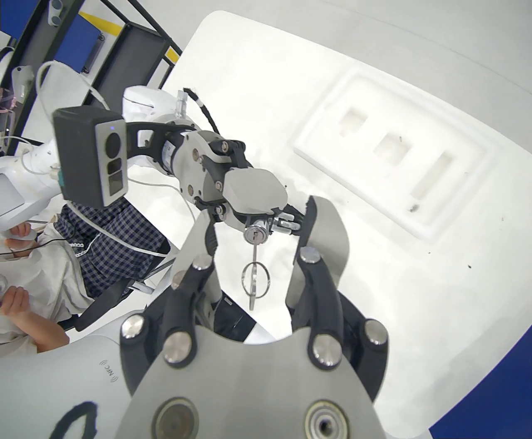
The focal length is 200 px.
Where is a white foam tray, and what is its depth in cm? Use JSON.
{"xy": [415, 226], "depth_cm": 33.9}
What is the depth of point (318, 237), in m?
0.096
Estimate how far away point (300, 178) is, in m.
0.443
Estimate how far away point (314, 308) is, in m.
0.068
